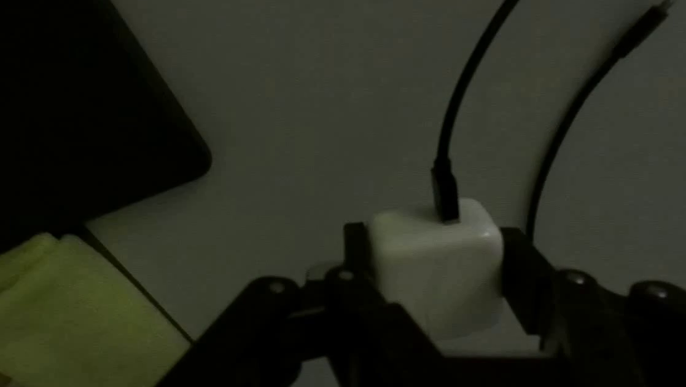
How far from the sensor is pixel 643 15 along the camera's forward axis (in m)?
0.171

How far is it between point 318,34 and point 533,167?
119 millimetres

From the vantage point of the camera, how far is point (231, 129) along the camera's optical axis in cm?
24.0

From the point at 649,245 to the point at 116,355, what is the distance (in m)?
0.336

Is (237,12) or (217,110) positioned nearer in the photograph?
(237,12)

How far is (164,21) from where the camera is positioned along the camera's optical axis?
0.215 metres

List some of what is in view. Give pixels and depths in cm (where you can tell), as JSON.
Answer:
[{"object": "white plug", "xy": [440, 281], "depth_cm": 14.9}, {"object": "black cable", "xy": [467, 71]}]

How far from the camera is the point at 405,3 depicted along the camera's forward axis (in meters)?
0.189

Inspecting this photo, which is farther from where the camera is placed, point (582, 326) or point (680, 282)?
point (680, 282)

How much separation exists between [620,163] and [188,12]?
0.211 metres

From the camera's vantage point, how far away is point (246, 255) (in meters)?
0.286

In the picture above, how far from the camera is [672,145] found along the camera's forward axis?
0.642 ft

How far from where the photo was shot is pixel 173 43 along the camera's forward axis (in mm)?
221

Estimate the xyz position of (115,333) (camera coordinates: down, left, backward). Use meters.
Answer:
(0.094, 0.154, -0.307)

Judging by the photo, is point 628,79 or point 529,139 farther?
point 529,139

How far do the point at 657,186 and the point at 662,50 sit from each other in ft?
0.211

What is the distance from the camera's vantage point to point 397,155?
227 millimetres

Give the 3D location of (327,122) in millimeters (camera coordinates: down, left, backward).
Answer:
(-35, 8, -226)
